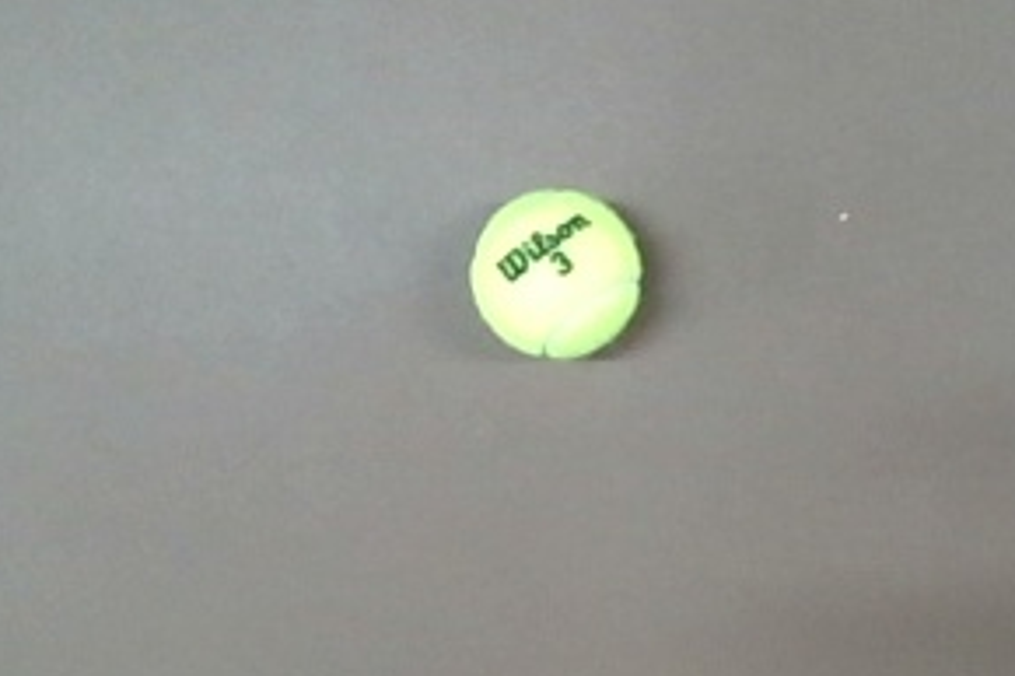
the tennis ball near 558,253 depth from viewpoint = 21 in
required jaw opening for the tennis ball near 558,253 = 3 in
